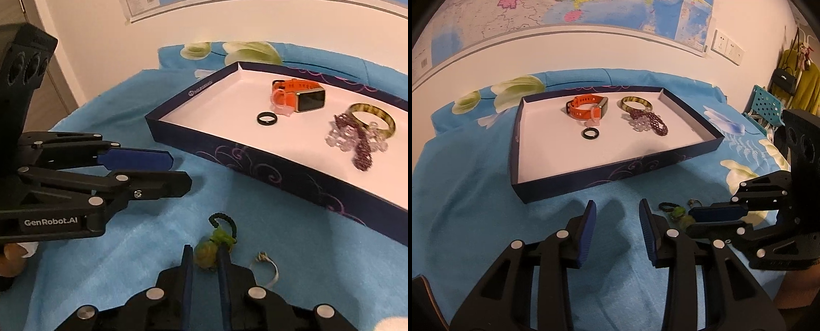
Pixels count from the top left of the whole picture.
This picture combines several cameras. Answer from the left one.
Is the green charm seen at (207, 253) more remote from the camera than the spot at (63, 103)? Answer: No
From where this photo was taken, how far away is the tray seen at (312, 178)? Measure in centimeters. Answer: 13.1cm
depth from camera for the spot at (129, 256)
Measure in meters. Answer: 0.141m
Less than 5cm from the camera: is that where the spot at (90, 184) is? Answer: No
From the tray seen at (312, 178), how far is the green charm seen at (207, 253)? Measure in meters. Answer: 0.081m
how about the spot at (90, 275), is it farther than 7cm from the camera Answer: Yes
